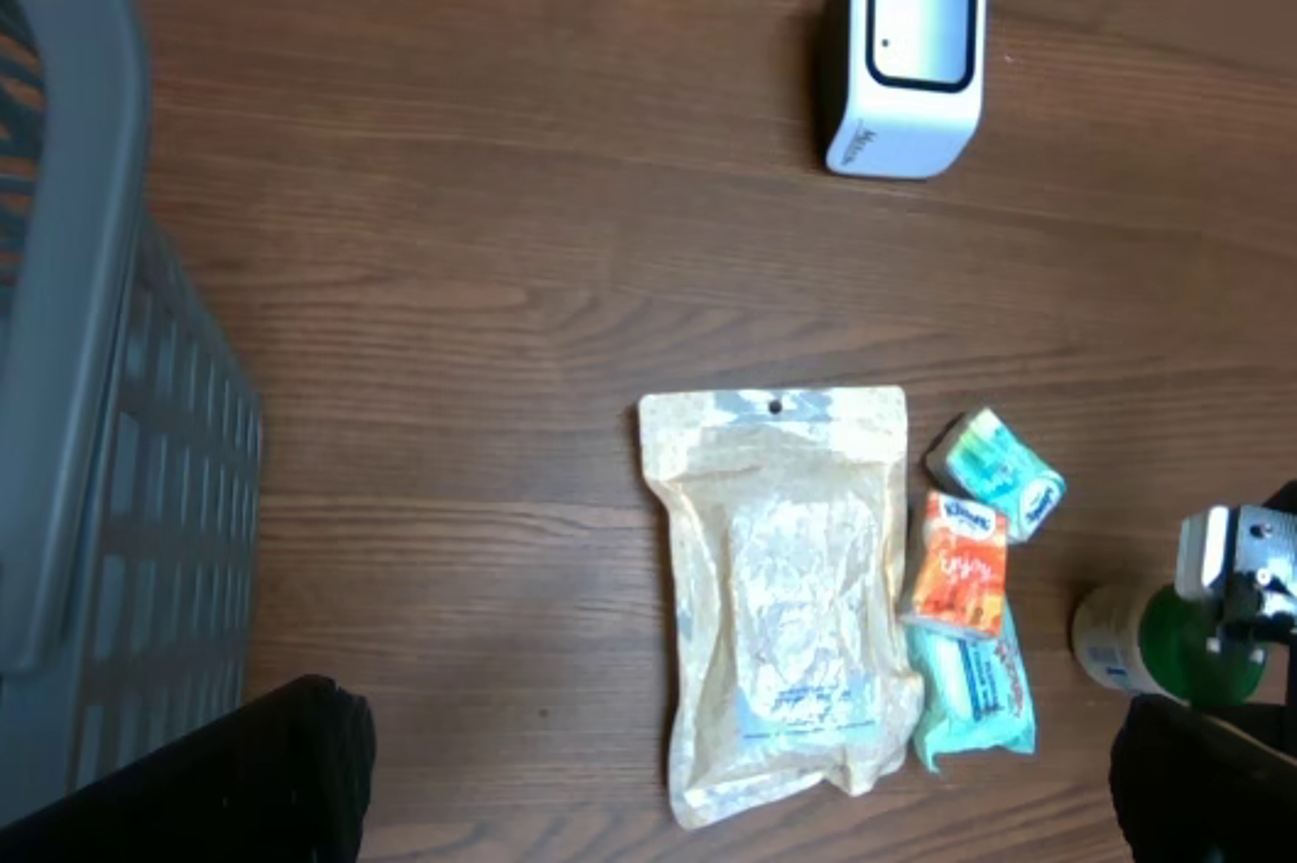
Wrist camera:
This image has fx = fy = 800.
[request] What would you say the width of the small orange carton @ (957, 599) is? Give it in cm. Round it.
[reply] 5 centimetres or so.
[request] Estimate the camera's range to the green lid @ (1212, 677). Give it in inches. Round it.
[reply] I'd estimate 16 inches.
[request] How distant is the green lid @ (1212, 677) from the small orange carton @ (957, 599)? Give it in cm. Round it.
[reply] Straight line: 14 centimetres.
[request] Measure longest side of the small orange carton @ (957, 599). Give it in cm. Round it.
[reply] Maybe 7 centimetres.
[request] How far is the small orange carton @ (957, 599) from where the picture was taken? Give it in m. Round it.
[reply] Estimated at 0.44 metres.
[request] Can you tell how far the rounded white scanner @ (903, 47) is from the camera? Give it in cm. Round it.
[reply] 47 centimetres, roughly.
